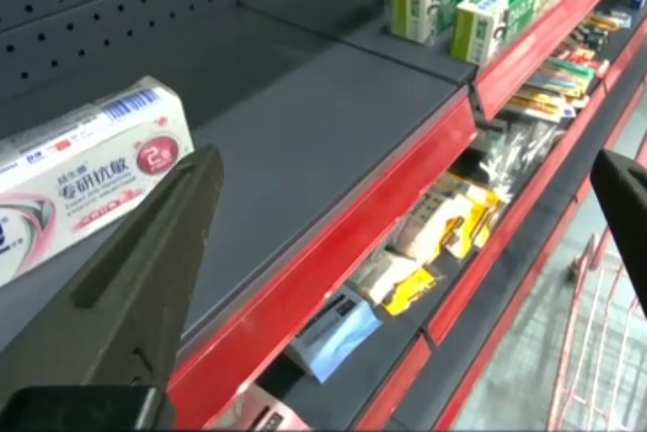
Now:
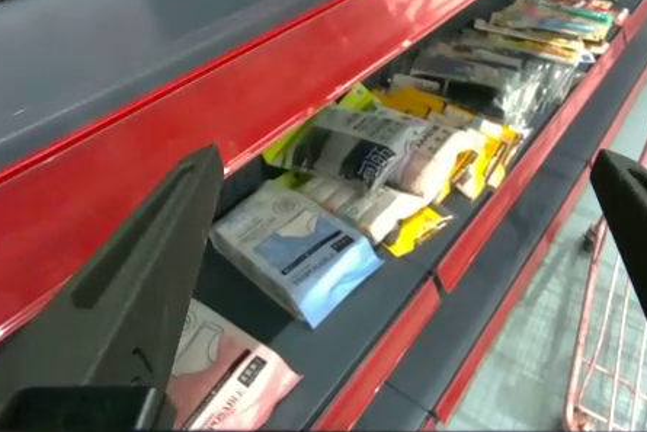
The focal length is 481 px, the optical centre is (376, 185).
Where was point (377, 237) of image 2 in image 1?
[376, 300]
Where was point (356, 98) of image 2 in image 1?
hidden
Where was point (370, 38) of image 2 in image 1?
[371, 228]
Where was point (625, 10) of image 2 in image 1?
[606, 62]
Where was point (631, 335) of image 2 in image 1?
[608, 362]
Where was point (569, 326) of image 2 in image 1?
[552, 355]
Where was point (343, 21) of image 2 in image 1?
[352, 225]
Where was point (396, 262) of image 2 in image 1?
[392, 322]
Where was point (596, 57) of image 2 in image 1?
[577, 111]
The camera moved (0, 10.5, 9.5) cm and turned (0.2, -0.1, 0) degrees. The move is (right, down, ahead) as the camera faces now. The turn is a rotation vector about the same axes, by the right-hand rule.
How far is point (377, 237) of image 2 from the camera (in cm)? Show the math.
In image 1: (376, 300)
Lens distortion: small
With the camera's turn undone = (376, 300) rotated by (-0.2, 0.1, 0) degrees = (377, 302)
Shift in y = 302 - 237 = 65 px
Pixels from centre = 302 - 185 = 117 px
Depth = (focal length · move down - pixels from centre · move ahead) / shift = (481 · 10.5 - 117 · 9.5) / 65 = (5050.5 - 1111.5) / 65 = 3939 / 65 = 60.6 cm
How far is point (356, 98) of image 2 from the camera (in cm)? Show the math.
In image 1: hidden, so can't triangulate
Depth ≈ 77.6 cm
